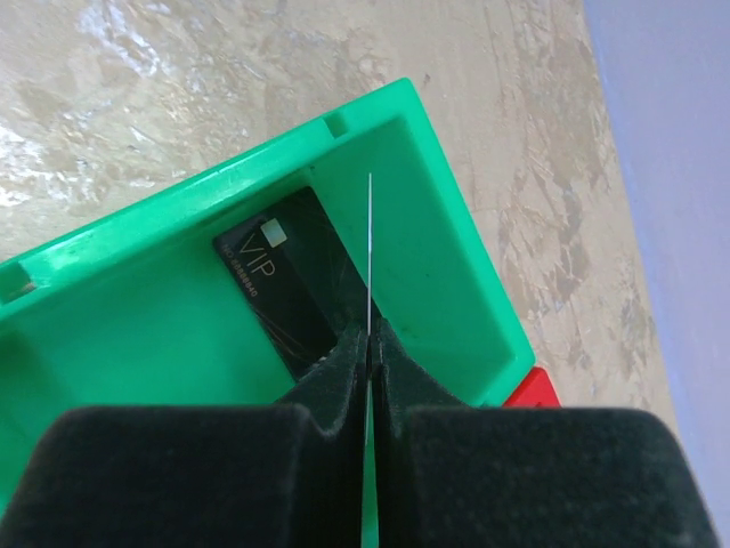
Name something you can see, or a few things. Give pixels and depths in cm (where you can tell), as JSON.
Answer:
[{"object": "thin credit card", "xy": [368, 251]}, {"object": "green bin", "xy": [148, 308], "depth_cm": 17.2}, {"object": "black credit card", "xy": [280, 285], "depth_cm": 19.3}]

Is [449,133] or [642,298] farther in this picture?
[642,298]

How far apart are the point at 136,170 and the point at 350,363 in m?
0.13

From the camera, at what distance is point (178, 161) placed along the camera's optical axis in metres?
0.18

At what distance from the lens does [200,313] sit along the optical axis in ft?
0.60

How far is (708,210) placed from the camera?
33.5 centimetres

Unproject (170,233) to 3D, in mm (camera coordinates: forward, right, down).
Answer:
(106, -48, -11)

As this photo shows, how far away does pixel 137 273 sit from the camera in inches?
6.72

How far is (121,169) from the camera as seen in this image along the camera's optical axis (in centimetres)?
17.0

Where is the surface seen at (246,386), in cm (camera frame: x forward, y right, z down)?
(19.1, -5.4, 4.5)

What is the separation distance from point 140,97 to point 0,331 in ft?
0.33

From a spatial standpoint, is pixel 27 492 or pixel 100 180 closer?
pixel 27 492

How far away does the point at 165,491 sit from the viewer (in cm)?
3.1

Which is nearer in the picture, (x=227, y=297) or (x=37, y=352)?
(x=37, y=352)

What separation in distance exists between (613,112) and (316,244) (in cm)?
29.8

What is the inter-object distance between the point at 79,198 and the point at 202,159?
4.8 cm

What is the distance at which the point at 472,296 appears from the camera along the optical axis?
16.8cm

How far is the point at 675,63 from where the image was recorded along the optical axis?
31.9 cm
